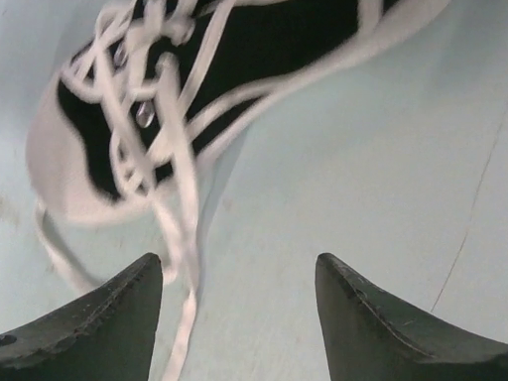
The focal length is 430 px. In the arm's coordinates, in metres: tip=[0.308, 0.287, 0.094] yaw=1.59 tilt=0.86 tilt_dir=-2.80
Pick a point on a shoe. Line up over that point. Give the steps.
Shoe: at (204, 50)
Where the gripper would land: (295, 230)
Gap right in the picture ≈ -0.018 m
Gap up in the picture ≈ 0.079 m
Picture right, in the arm's axes = (cos(yaw), sin(yaw)) = (cos(1.59), sin(1.59)) = (-0.019, 1.000)
Picture up, in the arm's axes = (-sin(yaw), cos(yaw)) = (-1.000, -0.019)
Move = gap right × picture right + gap up × picture up = -0.018 × (-0.019, 1.000) + 0.079 × (-1.000, -0.019) = (-0.079, -0.020) m
New position = tip + move = (0.308, 0.287) + (-0.079, -0.020) = (0.229, 0.267) m
Length of the move = √((-0.079)² + (-0.020)²) = 0.081 m
Already lined up (within 0.02 m)? 0.081 ≥ 0.02, so no
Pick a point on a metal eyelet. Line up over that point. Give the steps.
Metal eyelet: at (146, 112)
Where the gripper would land: (295, 230)
Gap right in the picture ≈ -0.054 m
Gap up in the picture ≈ 0.059 m
Picture right, in the arm's axes = (cos(yaw), sin(yaw)) = (cos(1.59), sin(1.59)) = (-0.019, 1.000)
Picture up, in the arm's axes = (-sin(yaw), cos(yaw)) = (-1.000, -0.019)
Move = gap right × picture right + gap up × picture up = -0.054 × (-0.019, 1.000) + 0.059 × (-1.000, -0.019) = (-0.058, -0.055) m
New position = tip + move = (0.308, 0.287) + (-0.058, -0.055) = (0.250, 0.232) m
Length of the move = √((-0.058)² + (-0.055)²) = 0.080 m
Already lined up (within 0.02 m)? 0.080 ≥ 0.02, so no
